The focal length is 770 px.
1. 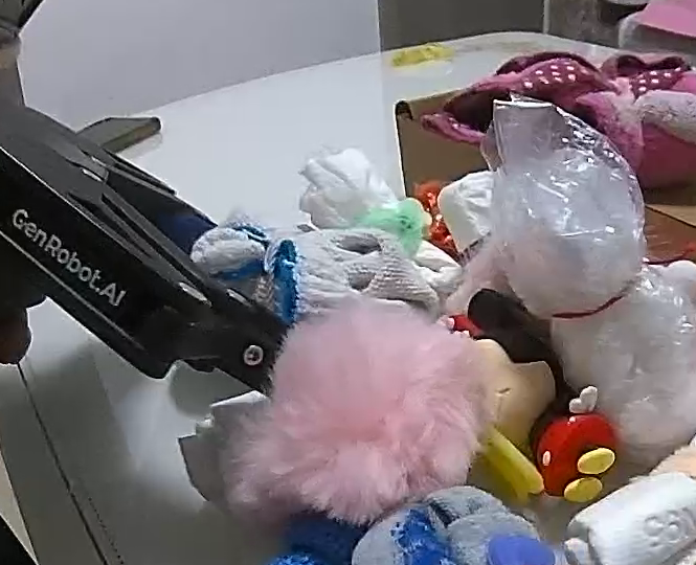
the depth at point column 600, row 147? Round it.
8 inches
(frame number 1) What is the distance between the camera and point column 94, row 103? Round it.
62 inches
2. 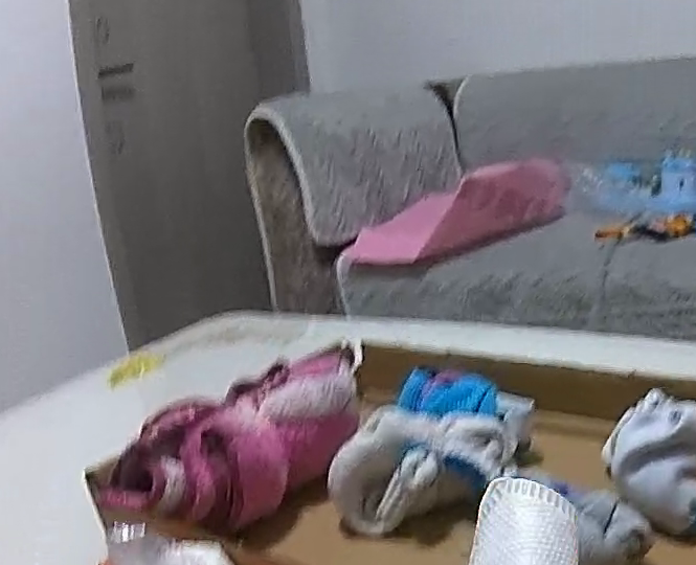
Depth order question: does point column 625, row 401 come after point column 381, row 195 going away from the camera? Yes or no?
no
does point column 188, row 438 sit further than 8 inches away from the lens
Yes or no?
yes
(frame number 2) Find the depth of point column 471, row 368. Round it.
20 inches
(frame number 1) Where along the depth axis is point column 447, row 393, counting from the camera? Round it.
7 inches
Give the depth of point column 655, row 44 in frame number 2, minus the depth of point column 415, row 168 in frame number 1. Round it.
55 inches
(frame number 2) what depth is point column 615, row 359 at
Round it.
23 inches
